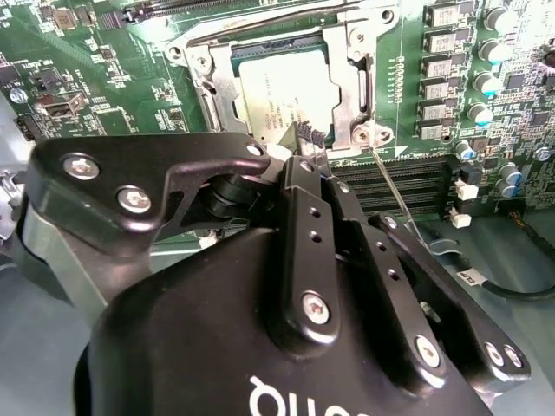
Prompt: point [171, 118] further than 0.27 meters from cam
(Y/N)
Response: N

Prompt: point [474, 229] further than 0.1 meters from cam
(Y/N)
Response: Y

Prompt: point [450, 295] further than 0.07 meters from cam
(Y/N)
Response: Y

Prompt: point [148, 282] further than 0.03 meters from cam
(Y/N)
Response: Y

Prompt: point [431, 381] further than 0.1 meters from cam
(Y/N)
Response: N

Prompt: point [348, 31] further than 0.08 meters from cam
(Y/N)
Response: Y

